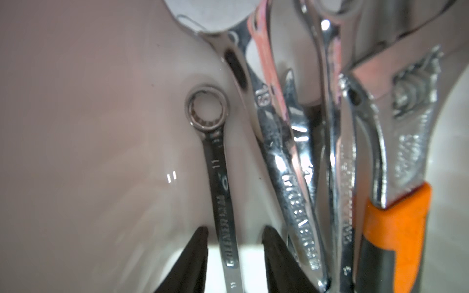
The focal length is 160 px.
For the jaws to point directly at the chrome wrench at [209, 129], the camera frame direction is up.
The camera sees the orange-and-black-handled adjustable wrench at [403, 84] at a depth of 55 millimeters.
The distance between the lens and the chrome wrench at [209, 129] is 76 millimeters.
